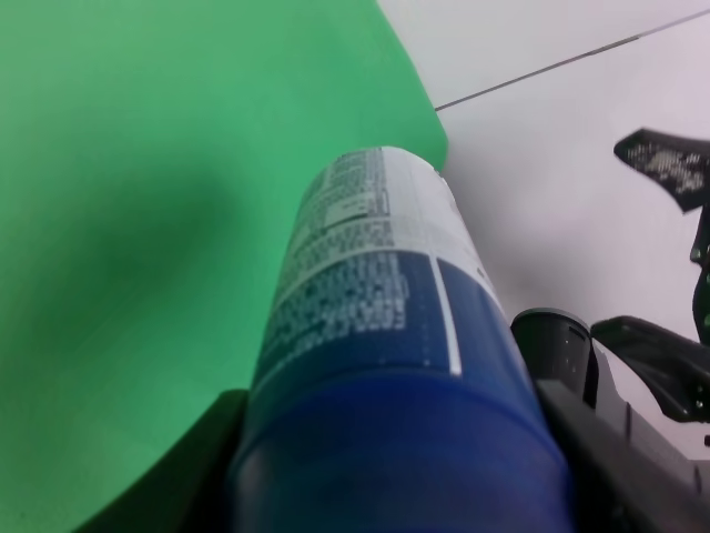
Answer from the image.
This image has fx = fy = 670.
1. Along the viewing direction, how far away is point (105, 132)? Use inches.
Approx. 15.5 inches
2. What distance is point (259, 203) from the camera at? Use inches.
Approx. 18.9 inches
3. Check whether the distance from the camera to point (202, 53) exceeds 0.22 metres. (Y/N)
Y
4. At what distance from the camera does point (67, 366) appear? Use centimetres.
Approx. 38.1 centimetres
